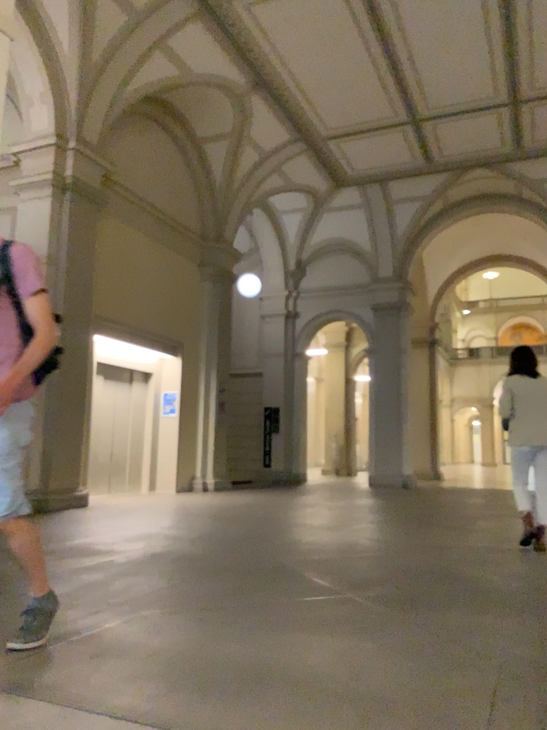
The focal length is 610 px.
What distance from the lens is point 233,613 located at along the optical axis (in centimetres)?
289

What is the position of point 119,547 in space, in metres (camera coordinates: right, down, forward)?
(-1.12, 1.33, 4.42)

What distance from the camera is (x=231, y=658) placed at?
90.0 inches

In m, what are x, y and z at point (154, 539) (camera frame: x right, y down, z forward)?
(-0.94, 1.37, 4.79)

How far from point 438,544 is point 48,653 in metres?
3.25

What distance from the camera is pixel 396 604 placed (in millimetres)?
3098

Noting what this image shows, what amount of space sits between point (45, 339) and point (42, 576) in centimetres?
97

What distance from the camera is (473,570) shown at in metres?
3.92

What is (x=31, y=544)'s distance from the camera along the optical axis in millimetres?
2389

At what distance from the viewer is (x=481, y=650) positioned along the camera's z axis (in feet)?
8.02

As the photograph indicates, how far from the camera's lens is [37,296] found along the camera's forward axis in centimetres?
232

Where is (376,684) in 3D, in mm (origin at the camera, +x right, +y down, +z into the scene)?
(343, 1087, 2076)

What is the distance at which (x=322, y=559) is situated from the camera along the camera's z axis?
4211 millimetres

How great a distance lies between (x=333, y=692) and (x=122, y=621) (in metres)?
1.13

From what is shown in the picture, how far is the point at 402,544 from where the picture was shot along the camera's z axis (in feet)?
15.6
